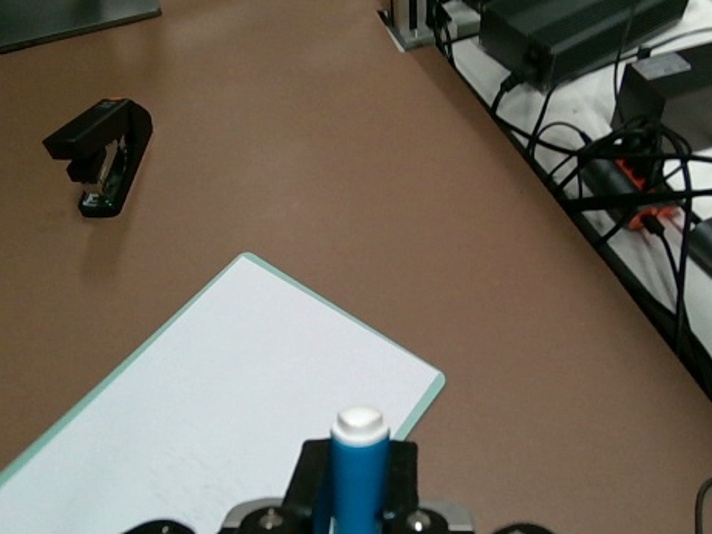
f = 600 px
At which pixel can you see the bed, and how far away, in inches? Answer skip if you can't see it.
skip
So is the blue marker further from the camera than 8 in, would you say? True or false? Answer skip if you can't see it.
False.
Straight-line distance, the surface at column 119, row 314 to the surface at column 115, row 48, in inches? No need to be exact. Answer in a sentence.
My estimate is 16 in.
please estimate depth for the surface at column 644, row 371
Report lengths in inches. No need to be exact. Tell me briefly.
Estimated at 18 in.
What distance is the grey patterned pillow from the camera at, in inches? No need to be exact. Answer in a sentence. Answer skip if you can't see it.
skip
